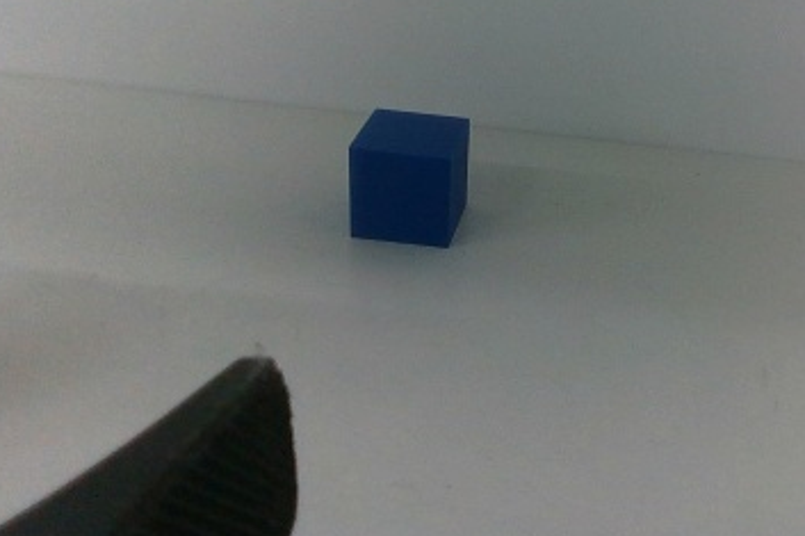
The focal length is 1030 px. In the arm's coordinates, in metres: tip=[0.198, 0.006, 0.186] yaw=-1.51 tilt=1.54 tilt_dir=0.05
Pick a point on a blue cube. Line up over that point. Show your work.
Blue cube: pixel (409, 147)
Spot straight below the gripper: below the picture
Offset right in the picture: about -0.070 m
Offset up in the picture: about 0.371 m
Picture right, in the arm's axes = (cos(yaw), sin(yaw)) = (cos(-1.51), sin(-1.51)) = (0.061, -0.998)
Picture up, in the arm's axes = (-sin(yaw), cos(yaw)) = (0.998, 0.061)
Move = offset right * picture right + offset up * picture up = -0.070 * (0.061, -0.998) + 0.371 * (0.998, 0.061) = (0.366, 0.092) m
Goal = tip + move = (0.198, 0.006) + (0.366, 0.092) = (0.564, 0.098) m
Length of the move = sqrt(0.366^2 + 0.092^2) = 0.377 m
Lined up before the move (within 0.02 m)? 0.377 >= 0.02, so no
